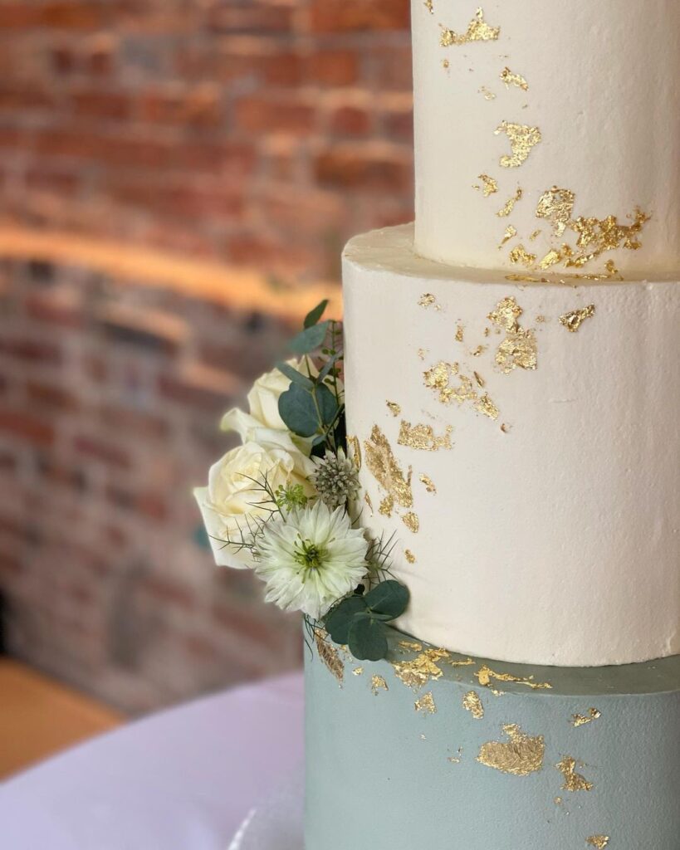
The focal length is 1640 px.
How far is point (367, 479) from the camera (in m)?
0.736
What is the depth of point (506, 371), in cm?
66.7
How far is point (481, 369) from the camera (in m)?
0.672
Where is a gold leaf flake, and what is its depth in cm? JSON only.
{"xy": [491, 675], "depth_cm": 68.9}
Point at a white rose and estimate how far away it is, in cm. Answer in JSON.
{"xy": [242, 494], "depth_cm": 75.7}
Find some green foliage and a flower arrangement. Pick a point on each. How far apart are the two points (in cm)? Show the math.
Green foliage: at (367, 618), depth ≈ 71.4 cm
Flower arrangement: at (301, 500), depth ≈ 74.3 cm
Gap across the image ≈ 5.8 cm
Depth gap = 74.3 - 71.4 = 2.9 cm
Straight-line distance = √(gap across the image² + depth gap²) = √(5.8² + 2.9²) = 6.5 cm
